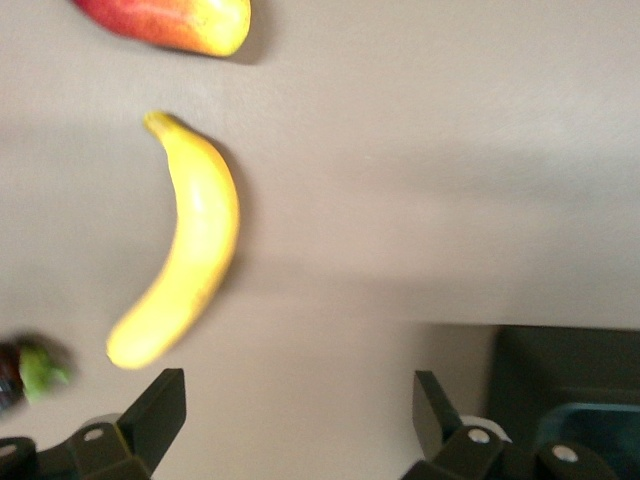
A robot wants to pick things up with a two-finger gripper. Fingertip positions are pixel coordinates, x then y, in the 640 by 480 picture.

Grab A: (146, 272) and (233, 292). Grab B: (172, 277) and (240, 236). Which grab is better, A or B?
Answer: A

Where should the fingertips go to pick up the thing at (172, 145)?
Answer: [[164, 247], [247, 268]]

